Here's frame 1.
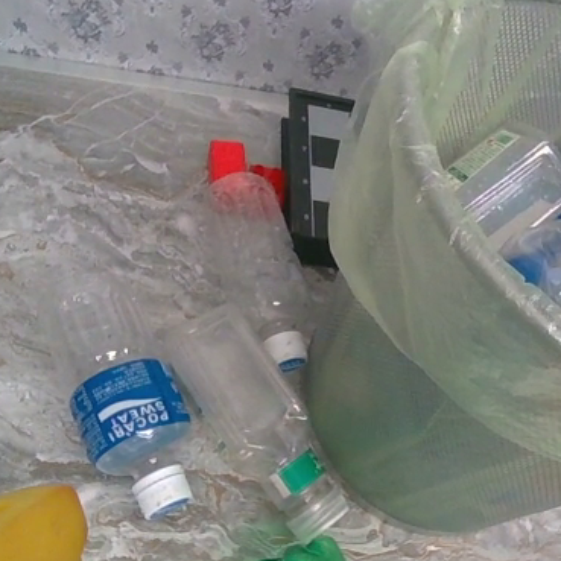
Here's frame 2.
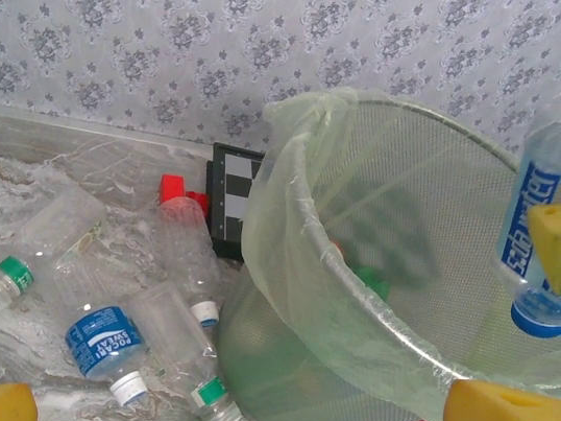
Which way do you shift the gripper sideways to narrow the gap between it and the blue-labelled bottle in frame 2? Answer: Right.
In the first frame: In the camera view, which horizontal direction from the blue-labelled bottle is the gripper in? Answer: Right.
